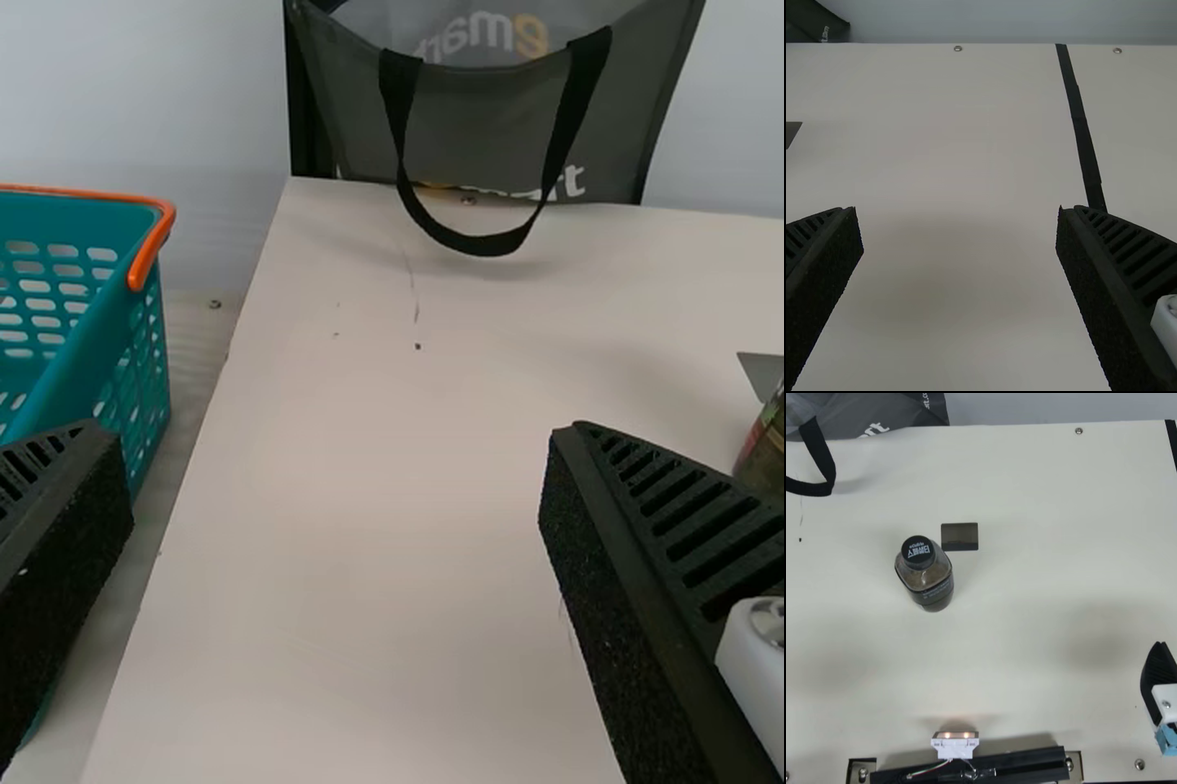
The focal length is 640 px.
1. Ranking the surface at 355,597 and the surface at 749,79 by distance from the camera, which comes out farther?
surface at 749,79
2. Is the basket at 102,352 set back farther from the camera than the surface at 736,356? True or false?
False.
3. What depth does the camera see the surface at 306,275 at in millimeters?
491
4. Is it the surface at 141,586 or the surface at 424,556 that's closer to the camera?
surface at 424,556
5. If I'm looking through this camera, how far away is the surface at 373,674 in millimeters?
289
